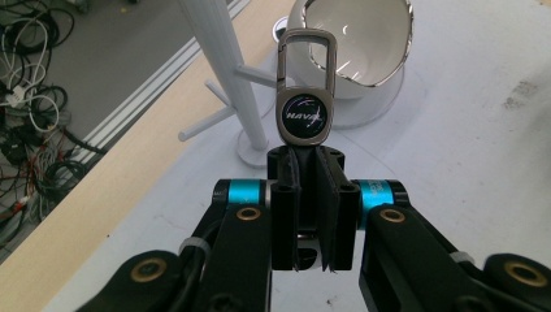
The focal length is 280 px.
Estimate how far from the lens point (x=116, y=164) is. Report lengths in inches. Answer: About 14.4 in
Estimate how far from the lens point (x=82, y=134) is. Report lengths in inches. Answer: About 38.2 in
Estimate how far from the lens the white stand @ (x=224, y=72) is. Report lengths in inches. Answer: About 7.7 in
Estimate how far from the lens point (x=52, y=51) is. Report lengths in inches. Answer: About 42.6 in
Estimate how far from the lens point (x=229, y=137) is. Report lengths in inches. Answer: About 14.1 in
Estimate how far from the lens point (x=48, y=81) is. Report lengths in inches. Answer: About 41.1 in
